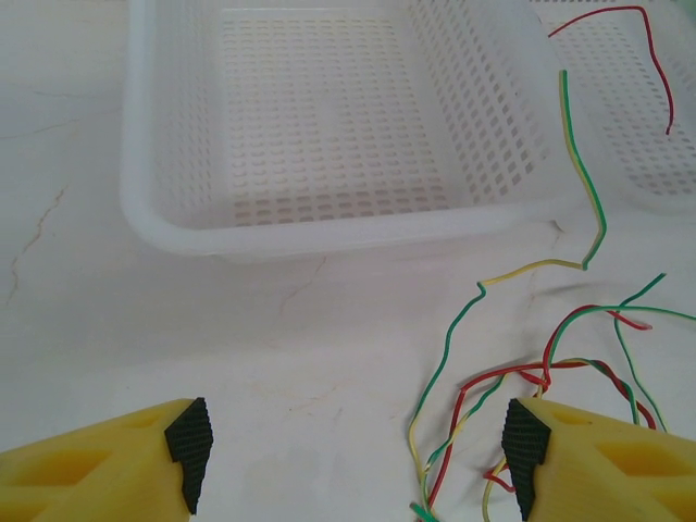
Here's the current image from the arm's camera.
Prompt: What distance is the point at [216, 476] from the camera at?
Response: Estimated at 25.4 centimeters.

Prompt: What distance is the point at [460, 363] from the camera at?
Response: Estimated at 30.0 centimeters.

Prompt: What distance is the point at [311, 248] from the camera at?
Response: Estimated at 21.2 centimeters.

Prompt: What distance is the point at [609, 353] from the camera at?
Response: Estimated at 31.5 centimeters.

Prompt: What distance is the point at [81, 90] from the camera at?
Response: Estimated at 36.3 centimeters.

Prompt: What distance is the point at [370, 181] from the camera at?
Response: Estimated at 35.1 centimeters.

